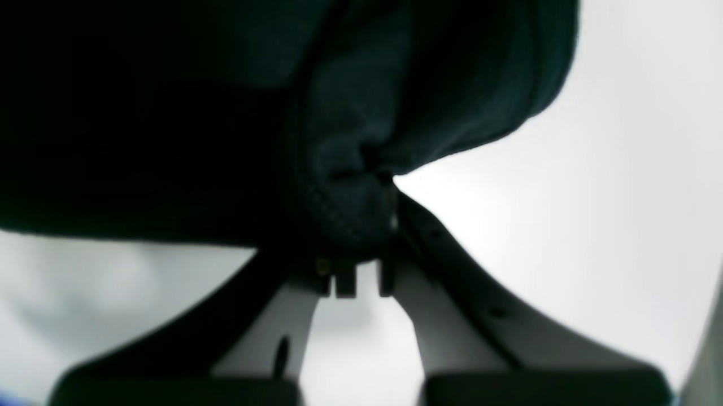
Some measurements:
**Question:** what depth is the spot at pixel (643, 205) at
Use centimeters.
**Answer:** Around 17.7 centimeters.

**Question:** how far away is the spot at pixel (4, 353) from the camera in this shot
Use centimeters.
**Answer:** Looks like 13.7 centimeters.

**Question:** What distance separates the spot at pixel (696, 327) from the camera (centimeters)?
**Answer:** The camera is 19.5 centimeters from the spot at pixel (696, 327).

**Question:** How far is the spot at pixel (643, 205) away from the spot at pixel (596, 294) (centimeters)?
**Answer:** About 5.8 centimeters apart.

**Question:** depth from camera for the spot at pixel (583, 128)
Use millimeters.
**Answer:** I'd estimate 163 millimeters.

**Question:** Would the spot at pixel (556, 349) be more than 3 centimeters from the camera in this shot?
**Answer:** yes

